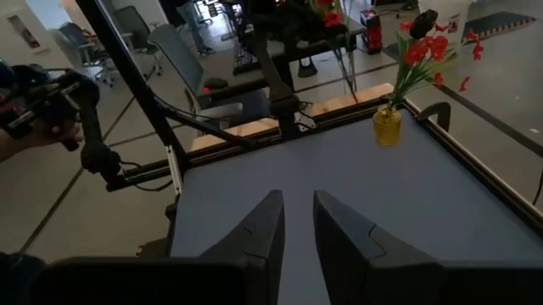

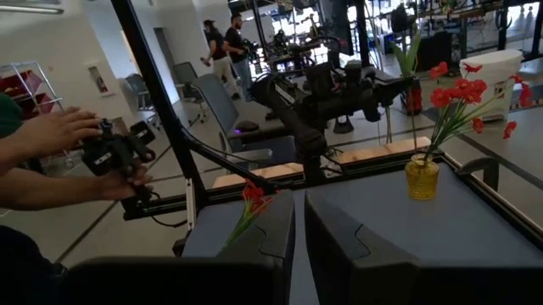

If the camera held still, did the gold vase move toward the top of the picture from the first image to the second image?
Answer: No
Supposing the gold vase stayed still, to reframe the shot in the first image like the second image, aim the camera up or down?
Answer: Up
